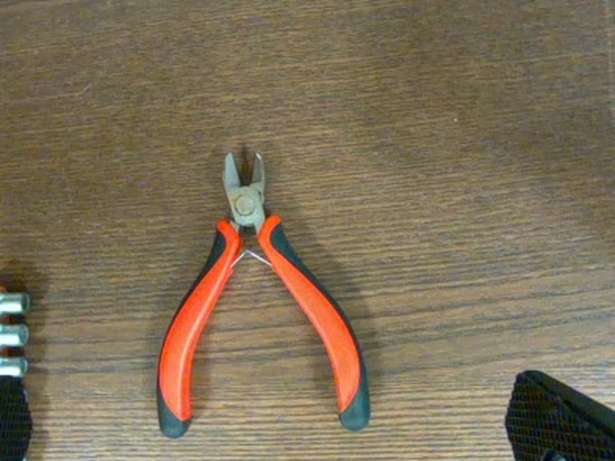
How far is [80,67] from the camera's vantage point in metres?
0.214

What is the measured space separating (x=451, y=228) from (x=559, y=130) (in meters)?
0.055

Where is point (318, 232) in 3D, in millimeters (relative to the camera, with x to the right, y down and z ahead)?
(4, 1, 198)

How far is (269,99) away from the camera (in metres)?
0.206

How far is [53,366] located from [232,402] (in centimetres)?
7.5

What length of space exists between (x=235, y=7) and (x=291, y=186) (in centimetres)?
8.2

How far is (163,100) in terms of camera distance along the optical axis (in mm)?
209

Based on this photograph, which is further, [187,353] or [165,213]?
[165,213]

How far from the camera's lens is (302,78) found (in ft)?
0.677

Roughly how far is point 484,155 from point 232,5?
0.121 m

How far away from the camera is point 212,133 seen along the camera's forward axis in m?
0.206

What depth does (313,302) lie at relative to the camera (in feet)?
0.598

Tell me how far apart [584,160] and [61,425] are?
0.740 ft

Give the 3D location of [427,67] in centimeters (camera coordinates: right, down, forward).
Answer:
(4.7, -6.5, 20.3)

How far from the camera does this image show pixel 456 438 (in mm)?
186

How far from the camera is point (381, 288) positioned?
19.4 cm

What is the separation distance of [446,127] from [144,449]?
0.559ft

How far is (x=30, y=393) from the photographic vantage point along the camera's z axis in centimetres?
19.8

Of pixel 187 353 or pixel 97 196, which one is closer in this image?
pixel 187 353

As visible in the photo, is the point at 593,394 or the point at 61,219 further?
the point at 61,219

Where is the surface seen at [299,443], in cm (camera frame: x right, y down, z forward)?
(-0.3, 7.9, 18.9)
